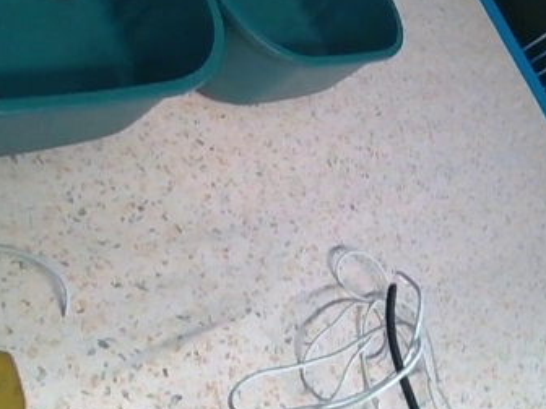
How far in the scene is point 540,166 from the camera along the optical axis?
61.3 centimetres

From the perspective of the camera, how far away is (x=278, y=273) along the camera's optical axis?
0.336 meters

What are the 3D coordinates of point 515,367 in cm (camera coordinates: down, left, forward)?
(11.2, -16.7, 43.4)

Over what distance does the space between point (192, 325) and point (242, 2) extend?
0.227 meters

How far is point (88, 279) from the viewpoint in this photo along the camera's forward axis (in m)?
0.269

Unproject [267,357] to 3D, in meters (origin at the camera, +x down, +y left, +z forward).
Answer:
(0.073, 0.002, 0.309)

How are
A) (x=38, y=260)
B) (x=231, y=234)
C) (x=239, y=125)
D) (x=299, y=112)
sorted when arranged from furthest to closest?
(x=299, y=112) → (x=239, y=125) → (x=231, y=234) → (x=38, y=260)

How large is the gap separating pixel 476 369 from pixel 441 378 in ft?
0.129

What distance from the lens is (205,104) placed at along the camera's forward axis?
0.356 m

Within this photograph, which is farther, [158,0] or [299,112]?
[299,112]

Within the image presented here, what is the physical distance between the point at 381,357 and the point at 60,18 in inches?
9.71

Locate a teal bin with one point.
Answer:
(135,86)

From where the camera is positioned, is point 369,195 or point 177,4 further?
point 369,195

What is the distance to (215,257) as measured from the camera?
0.316 metres

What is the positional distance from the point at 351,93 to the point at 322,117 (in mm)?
48

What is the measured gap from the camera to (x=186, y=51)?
293 millimetres

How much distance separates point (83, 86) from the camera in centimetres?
30.4

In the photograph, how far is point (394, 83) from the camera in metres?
0.502
